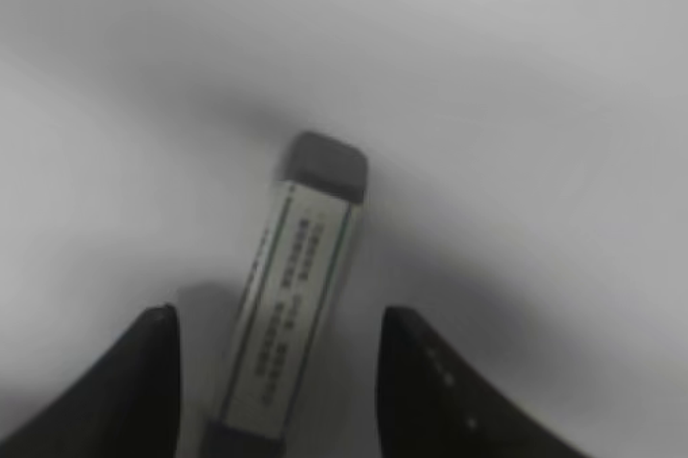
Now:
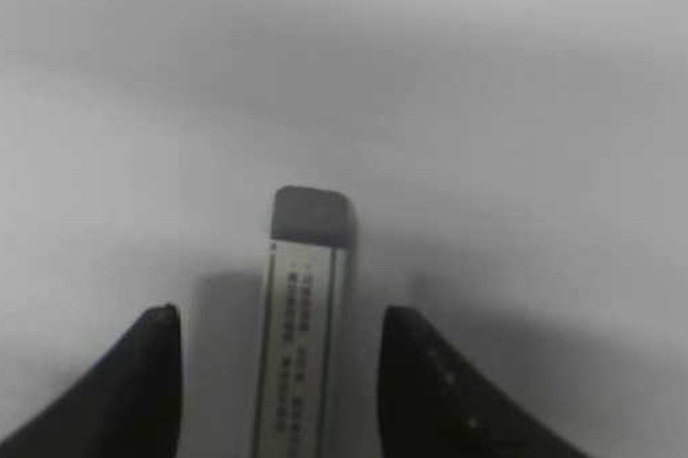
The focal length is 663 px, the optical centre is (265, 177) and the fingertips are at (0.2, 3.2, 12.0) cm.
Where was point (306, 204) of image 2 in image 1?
[327, 153]
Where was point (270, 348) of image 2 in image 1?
[265, 293]
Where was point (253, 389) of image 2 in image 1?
[239, 329]
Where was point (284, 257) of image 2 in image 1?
[300, 202]
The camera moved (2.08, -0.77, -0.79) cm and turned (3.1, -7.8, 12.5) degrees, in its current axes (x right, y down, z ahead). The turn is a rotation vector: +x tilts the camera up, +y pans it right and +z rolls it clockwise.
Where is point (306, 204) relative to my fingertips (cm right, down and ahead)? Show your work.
Same point in image 1: (327, 153)
Lens distortion: small
Without the rotation = (327, 153) rotated by (-3.1, 7.8, -12.5) degrees = (416, 165)
Shift in x = 416 - 306 = 110 px
Pixels from centre = 416 - 265 = 151 px
Depth = (focal length × move right - pixels from centre × move ahead) / shift = (663 × 2.08 - 151 × (-0.79)) / 110 = (1379.04 - (-119.29)) / 110 = 1498.33 / 110 = 13.6 cm
Right of the camera = (x - centre x) × depth / focal length = (306 - 265) × 13.6 / 663 = 0.8 cm
Down from the camera = (y - centre y) × depth / focal length = (204 - 177) × 13.6 / 663 = 0.6 cm
Offset = (right, down, depth) - fingertips = (0.8, 0.6, 13.6) - (0.2, 3.2, 12.0) = (0.6, -2.6, 1.6) cm
Would closing now pinch that exact spot? no
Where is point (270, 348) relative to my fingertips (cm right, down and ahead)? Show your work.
Same point in image 1: (265, 293)
Lens distortion: small
Without the rotation = (265, 293) rotated by (-3.1, 7.8, -12.5) degrees = (385, 319)
Shift in x = 385 - 270 = 115 px
Pixels from centre = 385 - 265 = 120 px
Depth = (focal length × move right - pixels from centre × move ahead) / shift = (663 × 2.08 - 120 × (-0.79)) / 115 = (1379.04 - (-94.8)) / 115 = 1473.84 / 115 = 12.8 cm
Right of the camera = (x - centre x) × depth / focal length = (270 - 265) × 12.8 / 663 = 0.1 cm
Down from the camera = (y - centre y) × depth / focal length = (348 - 177) × 12.8 / 663 = 3.3 cm
Offset = (right, down, depth) - fingertips = (0.1, 3.3, 12.8) - (0.2, 3.2, 12.0) = (-0.1, 0.1, 0.8) cm
Would closing now pinch that exact spot? maybe
